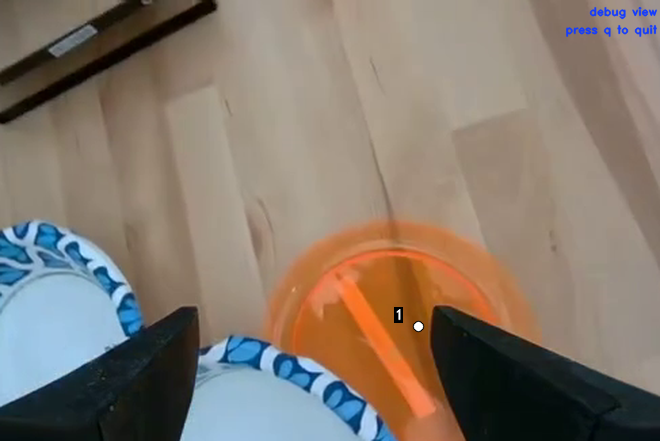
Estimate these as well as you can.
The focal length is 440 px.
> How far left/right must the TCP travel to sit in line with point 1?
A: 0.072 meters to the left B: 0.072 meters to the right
B
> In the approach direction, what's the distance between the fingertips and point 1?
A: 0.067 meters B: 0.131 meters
B
